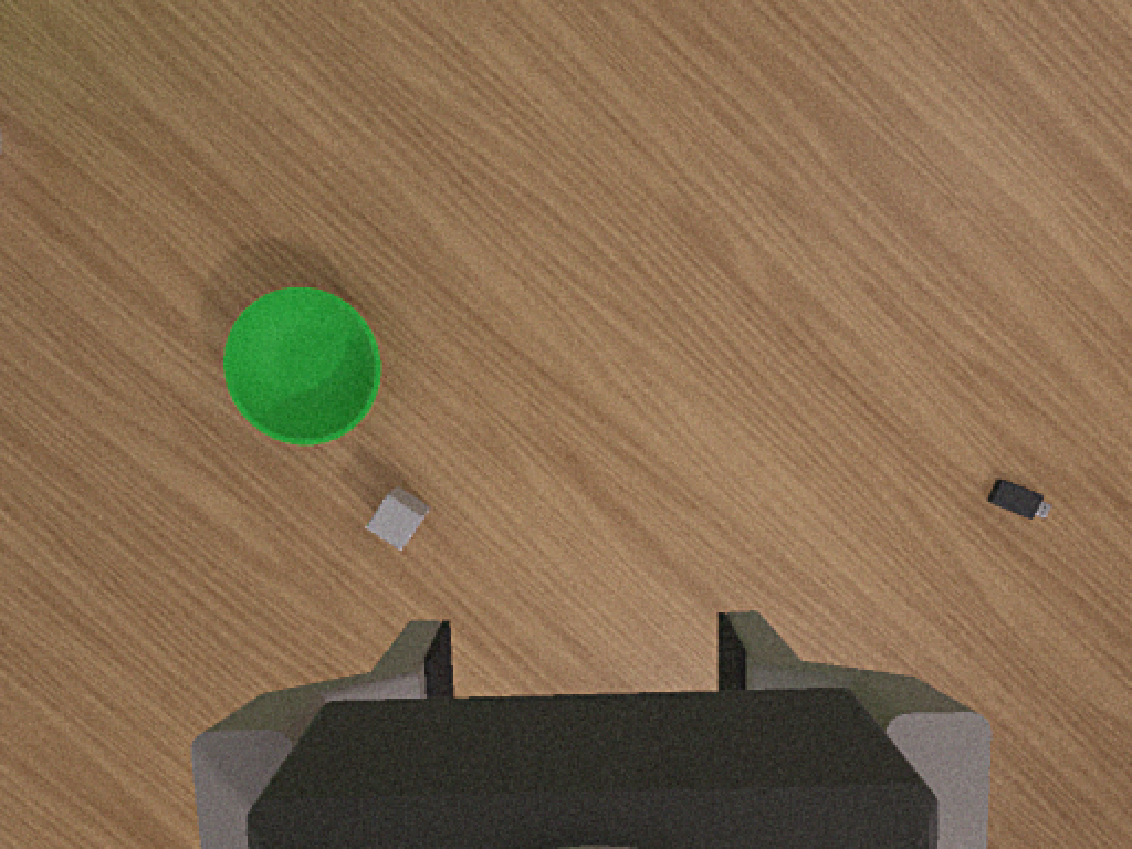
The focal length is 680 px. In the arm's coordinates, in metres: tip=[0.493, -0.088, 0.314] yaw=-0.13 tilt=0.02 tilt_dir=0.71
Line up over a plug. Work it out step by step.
Plug: at (1018, 500)
Spot straight below the gripper: (574, 482)
Error right in the picture ≈ 0.238 m
Error up in the picture ≈ -0.015 m
Picture right, in the arm's axes = (cos(yaw), sin(yaw)) = (cos(-0.13), sin(-0.13)) = (0.992, -0.130)
Picture up, in the arm's axes = (-sin(yaw), cos(yaw)) = (0.130, 0.992)
Move = error right × picture right + error up × picture up = 0.238 × (0.992, -0.130) + (-0.015) × (0.130, 0.992) = (0.234, -0.046) m
New position = tip + move = (0.493, -0.088) + (0.234, -0.046) = (0.727, -0.134) m
Length of the move = √(0.234² + (-0.046)²) = 0.238 m
Lined up to begin with (within 0.02 m)? 0.238 ≥ 0.02, so no
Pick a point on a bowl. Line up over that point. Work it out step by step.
Bowl: at (301, 365)
Spot straight below the gripper: (574, 482)
Error right in the picture ≈ -0.142 m
Error up in the picture ≈ 0.068 m
Picture right, in the arm's axes = (cos(yaw), sin(yaw)) = (cos(-0.13), sin(-0.13)) = (0.992, -0.130)
Picture up, in the arm's axes = (-sin(yaw), cos(yaw)) = (0.130, 0.992)
Move = error right × picture right + error up × picture up = -0.142 × (0.992, -0.130) + 0.068 × (0.130, 0.992) = (-0.132, 0.086) m
New position = tip + move = (0.493, -0.088) + (-0.132, 0.086) = (0.361, -0.002) m
Length of the move = √((-0.132)² + 0.086²) = 0.158 m
Lined up to begin with (within 0.02 m)? 0.158 ≥ 0.02, so no
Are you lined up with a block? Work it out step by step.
Block: at (399, 518)
Spot straight below the gripper: (574, 482)
Error right in the picture ≈ -0.090 m
Error up in the picture ≈ -0.012 m
Picture right, in the arm's axes = (cos(yaw), sin(yaw)) = (cos(-0.13), sin(-0.13)) = (0.992, -0.130)
Picture up, in the arm's axes = (-sin(yaw), cos(yaw)) = (0.130, 0.992)
Move = error right × picture right + error up × picture up = -0.090 × (0.992, -0.130) + (-0.012) × (0.130, 0.992) = (-0.091, 0.000) m
New position = tip + move = (0.493, -0.088) + (-0.091, 0.000) = (0.402, -0.088) m
Length of the move = √((-0.091)² + 0.000²) = 0.091 m
Lined up (within 0.02 m)? 0.091 ≥ 0.02, so no
